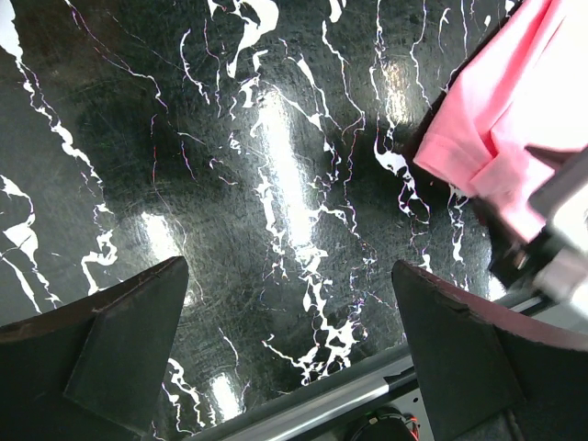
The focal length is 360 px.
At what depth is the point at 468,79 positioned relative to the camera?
26.2 cm

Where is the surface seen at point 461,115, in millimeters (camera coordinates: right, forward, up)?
(125, 266, 81)

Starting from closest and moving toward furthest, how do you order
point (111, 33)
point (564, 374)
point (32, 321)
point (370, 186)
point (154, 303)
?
point (564, 374)
point (32, 321)
point (154, 303)
point (111, 33)
point (370, 186)

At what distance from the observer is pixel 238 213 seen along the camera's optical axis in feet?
0.796

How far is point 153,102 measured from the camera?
0.204 metres

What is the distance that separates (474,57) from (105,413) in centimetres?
30.6

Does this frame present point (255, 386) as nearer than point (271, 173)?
No

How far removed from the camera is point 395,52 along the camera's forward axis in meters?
0.243

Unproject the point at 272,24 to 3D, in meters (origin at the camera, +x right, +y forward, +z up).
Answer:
(-0.014, 0.212, 0.119)

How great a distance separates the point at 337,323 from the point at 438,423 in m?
0.198

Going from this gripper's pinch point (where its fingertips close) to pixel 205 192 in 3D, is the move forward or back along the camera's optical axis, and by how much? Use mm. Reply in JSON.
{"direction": "forward", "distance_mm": 82}

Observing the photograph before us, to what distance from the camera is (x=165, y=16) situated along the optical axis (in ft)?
0.633

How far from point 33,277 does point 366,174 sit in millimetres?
227

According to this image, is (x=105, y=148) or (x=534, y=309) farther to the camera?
(x=534, y=309)

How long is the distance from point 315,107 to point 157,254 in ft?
0.464

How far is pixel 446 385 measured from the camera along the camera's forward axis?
101 millimetres

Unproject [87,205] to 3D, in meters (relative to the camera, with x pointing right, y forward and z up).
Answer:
(-0.122, 0.210, 0.011)

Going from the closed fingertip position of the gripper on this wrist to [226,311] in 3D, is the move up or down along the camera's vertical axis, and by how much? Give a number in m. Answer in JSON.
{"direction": "down", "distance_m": 0.046}

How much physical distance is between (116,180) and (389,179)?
0.620 ft

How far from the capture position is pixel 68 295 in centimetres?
22.2

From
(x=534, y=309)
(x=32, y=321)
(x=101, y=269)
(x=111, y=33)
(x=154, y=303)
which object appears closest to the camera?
(x=32, y=321)

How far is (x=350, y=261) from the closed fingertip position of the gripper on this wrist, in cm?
14.5

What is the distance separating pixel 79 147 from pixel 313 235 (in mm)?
160

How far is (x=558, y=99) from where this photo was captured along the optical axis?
0.295m

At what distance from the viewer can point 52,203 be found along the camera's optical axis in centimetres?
20.3

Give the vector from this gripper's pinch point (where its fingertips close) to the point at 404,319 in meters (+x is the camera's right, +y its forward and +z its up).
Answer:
(0.044, -0.010, -0.018)

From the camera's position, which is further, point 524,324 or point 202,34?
point 202,34
